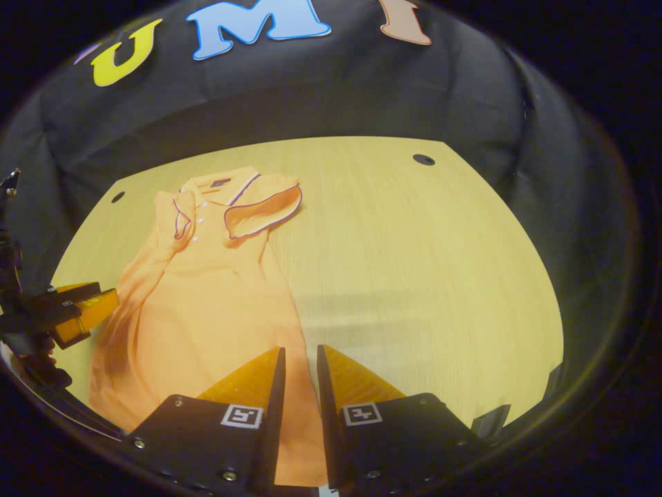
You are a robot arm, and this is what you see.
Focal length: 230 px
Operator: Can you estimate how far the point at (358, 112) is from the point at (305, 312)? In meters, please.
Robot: Around 0.578 meters
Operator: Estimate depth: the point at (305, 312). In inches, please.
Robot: Around 9.0 inches
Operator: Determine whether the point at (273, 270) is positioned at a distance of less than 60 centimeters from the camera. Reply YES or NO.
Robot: YES
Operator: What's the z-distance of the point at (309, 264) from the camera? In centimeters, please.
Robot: Around 27.4 centimeters
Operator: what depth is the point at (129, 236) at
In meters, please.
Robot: Around 0.313 meters
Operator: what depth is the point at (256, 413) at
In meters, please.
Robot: Around 0.058 meters
